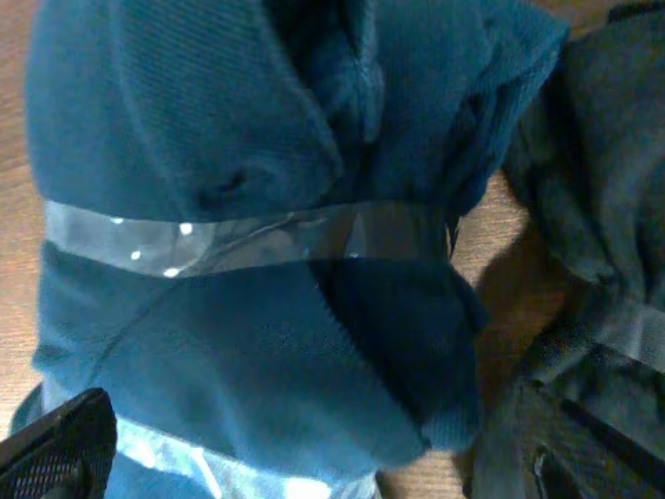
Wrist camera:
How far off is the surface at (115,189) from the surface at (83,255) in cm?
2.5 cm
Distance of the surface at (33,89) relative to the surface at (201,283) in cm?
6.5 cm
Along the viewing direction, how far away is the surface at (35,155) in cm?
10.9 cm
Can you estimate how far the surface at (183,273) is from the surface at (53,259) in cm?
4.7 cm
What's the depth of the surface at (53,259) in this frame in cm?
11.6 cm
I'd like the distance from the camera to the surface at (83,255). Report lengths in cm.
10.9 cm
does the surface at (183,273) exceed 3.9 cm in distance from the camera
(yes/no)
yes
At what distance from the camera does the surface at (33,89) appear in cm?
10.3 cm
